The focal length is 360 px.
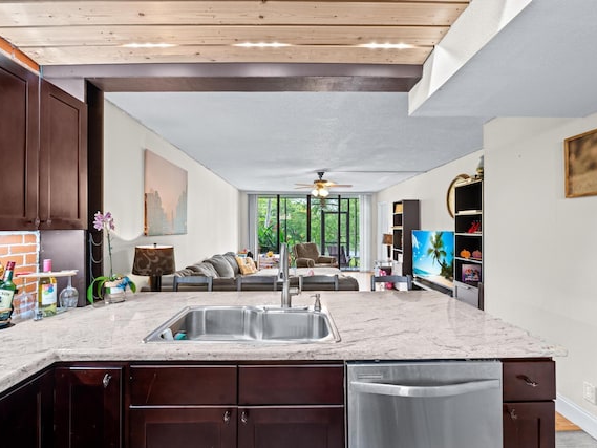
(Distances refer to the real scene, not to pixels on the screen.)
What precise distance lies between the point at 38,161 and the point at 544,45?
7.51 feet

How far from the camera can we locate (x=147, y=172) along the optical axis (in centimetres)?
365

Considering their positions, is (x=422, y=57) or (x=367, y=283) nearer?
(x=422, y=57)

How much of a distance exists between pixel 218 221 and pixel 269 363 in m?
6.08

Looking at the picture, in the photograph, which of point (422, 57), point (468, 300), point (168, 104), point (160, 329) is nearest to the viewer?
point (160, 329)

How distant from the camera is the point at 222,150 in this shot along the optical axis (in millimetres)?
4797

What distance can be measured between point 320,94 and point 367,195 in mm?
8040

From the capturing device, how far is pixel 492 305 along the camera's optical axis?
142 inches

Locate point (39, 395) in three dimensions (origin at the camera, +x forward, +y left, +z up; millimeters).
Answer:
(1328, 949, -626)

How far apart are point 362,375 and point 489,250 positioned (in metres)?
2.84

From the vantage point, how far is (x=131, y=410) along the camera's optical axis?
141 cm

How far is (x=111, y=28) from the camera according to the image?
5.90 feet

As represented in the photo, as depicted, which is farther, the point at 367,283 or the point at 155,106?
the point at 367,283

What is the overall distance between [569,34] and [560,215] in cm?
176

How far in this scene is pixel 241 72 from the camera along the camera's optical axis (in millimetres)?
2178

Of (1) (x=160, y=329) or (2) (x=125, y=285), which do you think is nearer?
(1) (x=160, y=329)

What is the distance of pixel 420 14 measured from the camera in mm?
1651

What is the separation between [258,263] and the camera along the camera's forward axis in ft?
30.0

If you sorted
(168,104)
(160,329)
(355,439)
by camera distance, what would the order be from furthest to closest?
(168,104)
(160,329)
(355,439)

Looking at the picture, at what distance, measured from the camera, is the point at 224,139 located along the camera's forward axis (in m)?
4.19

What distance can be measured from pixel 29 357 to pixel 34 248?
3.41 ft

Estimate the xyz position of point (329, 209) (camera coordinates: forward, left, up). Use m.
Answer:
(11.00, -0.95, 0.44)

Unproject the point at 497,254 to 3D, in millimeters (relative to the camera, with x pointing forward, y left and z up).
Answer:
(3512, -1920, -293)
